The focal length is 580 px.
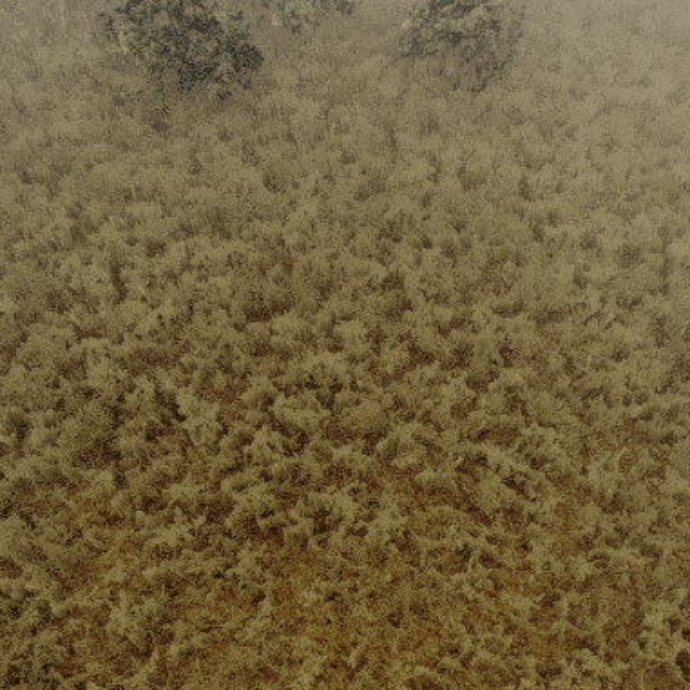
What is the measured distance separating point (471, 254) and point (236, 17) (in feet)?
22.1

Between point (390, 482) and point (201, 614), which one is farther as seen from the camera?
point (390, 482)

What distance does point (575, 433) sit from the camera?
7237 mm

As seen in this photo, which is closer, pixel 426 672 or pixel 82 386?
pixel 426 672

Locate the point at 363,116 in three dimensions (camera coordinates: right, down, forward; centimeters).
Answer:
(42, -455, 1276)

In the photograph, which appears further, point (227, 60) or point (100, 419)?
point (227, 60)

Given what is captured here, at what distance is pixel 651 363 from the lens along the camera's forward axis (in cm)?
817

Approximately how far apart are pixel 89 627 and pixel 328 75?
40.6ft

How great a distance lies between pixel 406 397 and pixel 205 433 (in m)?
2.81

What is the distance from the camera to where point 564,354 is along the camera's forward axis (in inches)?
348

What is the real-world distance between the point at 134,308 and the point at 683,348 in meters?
8.15

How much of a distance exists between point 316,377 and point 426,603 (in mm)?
3651

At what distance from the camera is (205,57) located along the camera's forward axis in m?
13.0

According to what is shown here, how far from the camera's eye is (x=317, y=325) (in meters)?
9.08

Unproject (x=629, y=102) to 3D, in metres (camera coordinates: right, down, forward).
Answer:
(6.15, -5.08, 13.08)

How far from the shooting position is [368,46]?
580 inches

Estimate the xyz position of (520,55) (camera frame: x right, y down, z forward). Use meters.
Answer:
(4.12, -6.54, 14.40)

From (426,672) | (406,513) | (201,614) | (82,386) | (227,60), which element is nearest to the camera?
(426,672)

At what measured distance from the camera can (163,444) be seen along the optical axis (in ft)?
26.3

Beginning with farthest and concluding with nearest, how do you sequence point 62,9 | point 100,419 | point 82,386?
point 62,9, point 82,386, point 100,419

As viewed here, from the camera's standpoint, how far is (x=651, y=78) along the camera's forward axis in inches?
536

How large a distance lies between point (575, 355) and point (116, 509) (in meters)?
6.64

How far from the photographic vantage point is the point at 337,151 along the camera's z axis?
39.9 feet
